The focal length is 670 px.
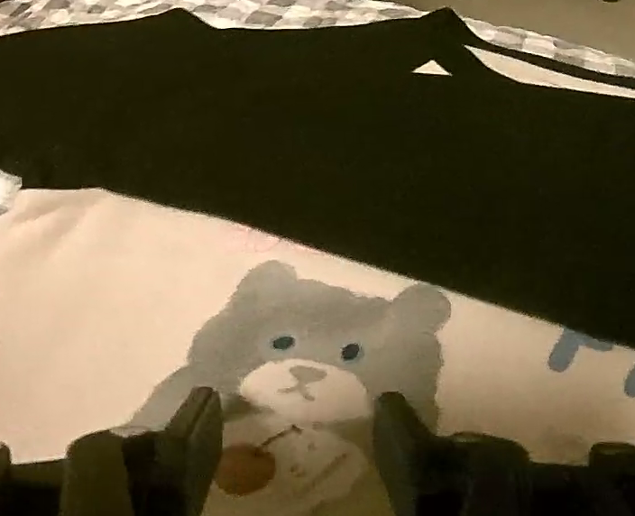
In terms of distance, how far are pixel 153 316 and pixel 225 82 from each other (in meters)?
0.119

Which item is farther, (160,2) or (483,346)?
(160,2)

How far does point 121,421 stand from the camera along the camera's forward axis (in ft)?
0.593

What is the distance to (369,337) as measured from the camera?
19.6cm

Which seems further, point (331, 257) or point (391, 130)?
point (391, 130)

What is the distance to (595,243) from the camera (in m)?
0.203

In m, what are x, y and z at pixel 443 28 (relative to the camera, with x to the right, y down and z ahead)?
(0.060, -0.108, 0.303)

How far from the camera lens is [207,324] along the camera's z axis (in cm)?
20.5

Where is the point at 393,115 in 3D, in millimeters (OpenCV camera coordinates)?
(30, -55, 256)

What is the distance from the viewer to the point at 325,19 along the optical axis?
354 millimetres

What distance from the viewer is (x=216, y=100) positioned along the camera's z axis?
10.66 inches

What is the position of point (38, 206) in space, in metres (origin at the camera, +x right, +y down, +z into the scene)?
(-0.110, -0.020, 0.249)

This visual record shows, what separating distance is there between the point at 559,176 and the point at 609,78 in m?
0.095

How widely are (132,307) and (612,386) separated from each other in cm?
14.9

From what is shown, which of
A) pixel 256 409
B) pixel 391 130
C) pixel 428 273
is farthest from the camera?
pixel 391 130

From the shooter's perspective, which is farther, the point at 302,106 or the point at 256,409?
the point at 302,106

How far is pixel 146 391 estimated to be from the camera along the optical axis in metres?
0.188

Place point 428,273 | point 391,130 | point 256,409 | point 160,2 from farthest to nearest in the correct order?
point 160,2 > point 391,130 > point 428,273 > point 256,409

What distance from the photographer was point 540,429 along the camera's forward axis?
0.551 feet

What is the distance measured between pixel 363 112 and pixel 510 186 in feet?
0.222

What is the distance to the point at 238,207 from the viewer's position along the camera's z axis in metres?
0.228

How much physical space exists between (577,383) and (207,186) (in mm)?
140

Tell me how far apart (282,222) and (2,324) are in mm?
101
